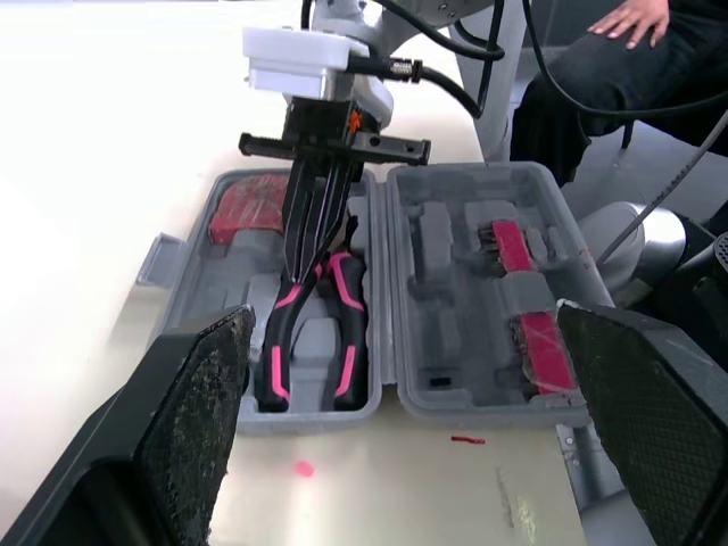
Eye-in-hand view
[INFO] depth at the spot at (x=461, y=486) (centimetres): 20
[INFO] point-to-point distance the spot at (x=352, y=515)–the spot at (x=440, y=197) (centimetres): 21
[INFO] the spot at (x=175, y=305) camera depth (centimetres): 25
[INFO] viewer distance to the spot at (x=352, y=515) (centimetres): 19
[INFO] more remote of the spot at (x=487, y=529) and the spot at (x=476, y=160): spot at (x=476, y=160)
